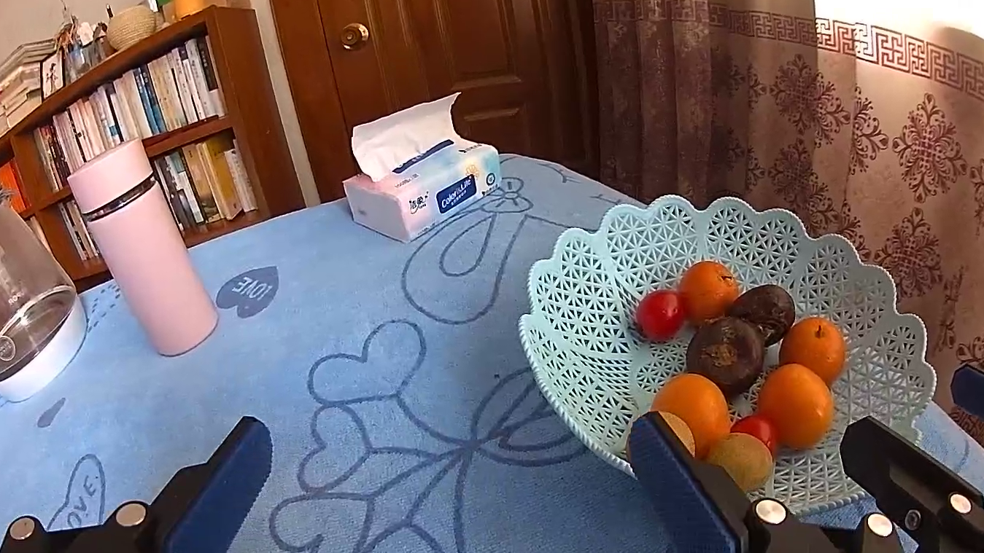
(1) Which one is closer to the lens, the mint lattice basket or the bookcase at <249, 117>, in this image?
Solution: mint lattice basket
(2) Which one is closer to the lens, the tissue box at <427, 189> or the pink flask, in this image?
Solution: pink flask
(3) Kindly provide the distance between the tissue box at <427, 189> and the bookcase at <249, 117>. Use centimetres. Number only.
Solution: 78.9
